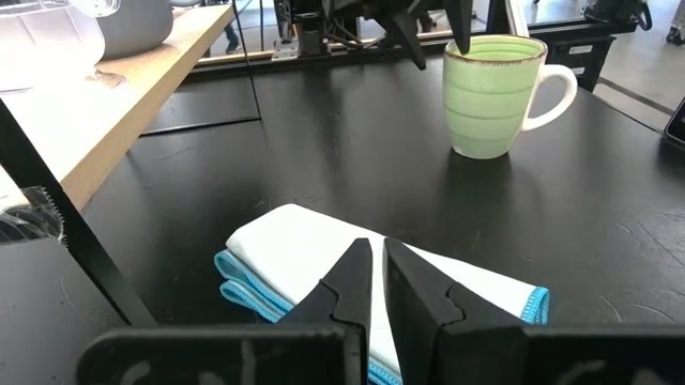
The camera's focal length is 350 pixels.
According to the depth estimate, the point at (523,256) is 10 in from the camera.
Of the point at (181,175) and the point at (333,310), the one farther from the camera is the point at (181,175).
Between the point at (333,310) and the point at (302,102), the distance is 19 in.
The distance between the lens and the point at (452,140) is 15 in.
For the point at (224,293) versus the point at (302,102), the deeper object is the point at (302,102).
